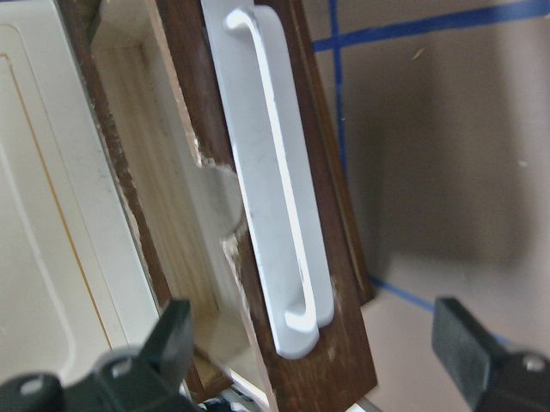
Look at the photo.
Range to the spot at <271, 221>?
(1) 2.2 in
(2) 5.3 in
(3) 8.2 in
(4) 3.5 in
3
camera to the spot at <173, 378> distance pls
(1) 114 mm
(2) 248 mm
1
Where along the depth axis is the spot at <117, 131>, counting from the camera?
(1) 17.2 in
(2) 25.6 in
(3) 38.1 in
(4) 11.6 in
4
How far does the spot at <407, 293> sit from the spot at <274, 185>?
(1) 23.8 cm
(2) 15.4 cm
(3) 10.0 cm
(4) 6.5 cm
1
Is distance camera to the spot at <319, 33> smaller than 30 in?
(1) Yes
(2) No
1
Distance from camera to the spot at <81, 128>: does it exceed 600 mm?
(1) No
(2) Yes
1
